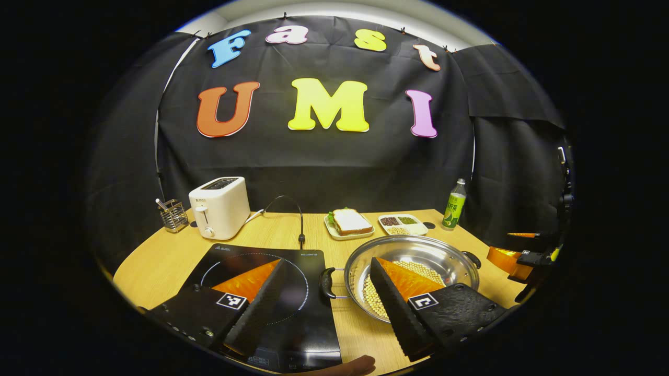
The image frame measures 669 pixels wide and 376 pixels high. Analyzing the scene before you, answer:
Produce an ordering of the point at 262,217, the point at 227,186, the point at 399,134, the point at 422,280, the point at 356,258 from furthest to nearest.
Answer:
the point at 399,134 → the point at 262,217 → the point at 227,186 → the point at 356,258 → the point at 422,280

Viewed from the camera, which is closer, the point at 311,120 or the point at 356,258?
the point at 356,258

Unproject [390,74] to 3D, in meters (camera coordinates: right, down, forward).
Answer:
(0.298, -0.683, 0.629)

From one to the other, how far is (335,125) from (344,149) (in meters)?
0.124

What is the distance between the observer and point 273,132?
641mm

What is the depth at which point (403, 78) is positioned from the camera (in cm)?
64.0

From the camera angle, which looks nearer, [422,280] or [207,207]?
[422,280]

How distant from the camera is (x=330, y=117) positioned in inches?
26.23

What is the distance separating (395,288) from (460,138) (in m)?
1.084

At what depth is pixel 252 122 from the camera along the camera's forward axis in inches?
23.99

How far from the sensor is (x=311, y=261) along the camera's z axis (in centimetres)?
31.3

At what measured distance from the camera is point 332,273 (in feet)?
1.106

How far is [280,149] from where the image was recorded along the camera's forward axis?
66.5 centimetres

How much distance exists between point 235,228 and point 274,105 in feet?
1.895

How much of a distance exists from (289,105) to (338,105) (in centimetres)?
21.3

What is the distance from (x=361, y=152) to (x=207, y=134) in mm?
716

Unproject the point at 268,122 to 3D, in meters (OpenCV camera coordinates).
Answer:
(-0.273, -0.329, 0.625)

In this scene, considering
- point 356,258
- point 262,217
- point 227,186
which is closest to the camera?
point 356,258

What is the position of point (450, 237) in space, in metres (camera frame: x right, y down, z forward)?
(0.413, 0.189, 0.455)

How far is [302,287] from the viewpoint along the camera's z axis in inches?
9.43

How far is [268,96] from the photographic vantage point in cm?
58.7

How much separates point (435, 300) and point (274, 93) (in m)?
0.826

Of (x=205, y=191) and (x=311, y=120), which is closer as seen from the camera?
(x=205, y=191)
